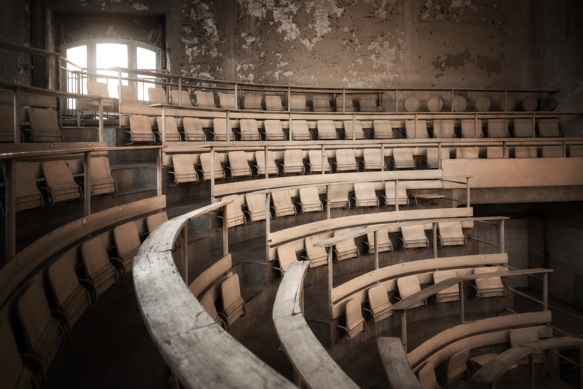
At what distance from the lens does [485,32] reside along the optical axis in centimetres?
724

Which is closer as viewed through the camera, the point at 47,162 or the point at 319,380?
the point at 319,380

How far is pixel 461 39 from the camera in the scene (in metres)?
7.21

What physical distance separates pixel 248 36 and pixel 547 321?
5975mm

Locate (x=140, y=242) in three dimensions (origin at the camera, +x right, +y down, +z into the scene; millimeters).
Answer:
(-984, 316, 2488)

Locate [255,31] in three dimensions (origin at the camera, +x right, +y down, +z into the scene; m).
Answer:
(-0.64, -2.87, 6.70)

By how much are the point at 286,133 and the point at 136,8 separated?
352 centimetres

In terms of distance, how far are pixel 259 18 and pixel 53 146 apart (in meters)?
5.13

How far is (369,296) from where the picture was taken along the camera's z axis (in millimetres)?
3307

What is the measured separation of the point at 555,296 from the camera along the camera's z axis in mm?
6137

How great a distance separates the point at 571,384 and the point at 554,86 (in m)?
5.10

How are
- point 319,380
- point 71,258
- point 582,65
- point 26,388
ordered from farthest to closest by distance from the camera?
point 582,65
point 71,258
point 26,388
point 319,380

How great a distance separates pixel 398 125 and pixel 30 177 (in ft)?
17.9

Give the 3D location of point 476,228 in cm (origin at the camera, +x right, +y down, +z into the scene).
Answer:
(229, 42, 470)

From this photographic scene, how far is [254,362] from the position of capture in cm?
54

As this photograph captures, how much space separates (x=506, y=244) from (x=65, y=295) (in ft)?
23.1

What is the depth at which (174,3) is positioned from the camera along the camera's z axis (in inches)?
257

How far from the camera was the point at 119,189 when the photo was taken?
3188mm

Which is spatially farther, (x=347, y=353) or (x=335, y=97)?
(x=335, y=97)

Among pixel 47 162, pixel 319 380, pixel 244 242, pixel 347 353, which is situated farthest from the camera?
pixel 244 242

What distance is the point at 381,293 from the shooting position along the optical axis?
3422mm

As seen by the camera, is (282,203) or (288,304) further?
(282,203)

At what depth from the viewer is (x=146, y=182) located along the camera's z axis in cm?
347
